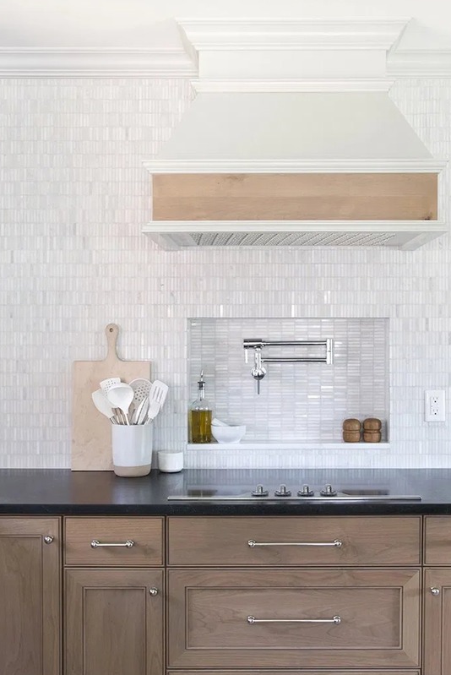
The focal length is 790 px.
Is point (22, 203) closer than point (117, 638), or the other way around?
point (117, 638)

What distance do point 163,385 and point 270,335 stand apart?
0.49 meters

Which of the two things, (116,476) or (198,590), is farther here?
(116,476)

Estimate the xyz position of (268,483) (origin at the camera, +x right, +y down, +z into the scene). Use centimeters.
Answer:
(15, 50, 272)

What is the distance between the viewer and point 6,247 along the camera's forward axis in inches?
120

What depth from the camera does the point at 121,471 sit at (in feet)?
9.32

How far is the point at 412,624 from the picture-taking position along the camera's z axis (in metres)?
2.38

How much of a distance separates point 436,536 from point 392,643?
0.35 m

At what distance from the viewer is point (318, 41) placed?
2713 mm

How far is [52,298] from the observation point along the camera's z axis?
3029 mm

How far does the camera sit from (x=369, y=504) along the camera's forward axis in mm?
2383

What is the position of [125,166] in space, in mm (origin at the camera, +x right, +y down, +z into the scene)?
(-379, -646, 3022)

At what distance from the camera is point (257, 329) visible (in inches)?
123

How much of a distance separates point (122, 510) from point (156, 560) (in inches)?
7.3

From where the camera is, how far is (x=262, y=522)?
2393 mm

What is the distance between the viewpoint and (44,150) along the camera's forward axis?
3031mm

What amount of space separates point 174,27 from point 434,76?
1009 mm

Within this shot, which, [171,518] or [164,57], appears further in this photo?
[164,57]

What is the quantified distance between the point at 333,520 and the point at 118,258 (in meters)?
1.30

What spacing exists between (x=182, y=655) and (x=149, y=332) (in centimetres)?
118

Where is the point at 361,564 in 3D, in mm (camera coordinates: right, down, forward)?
(415, 691, 2390)
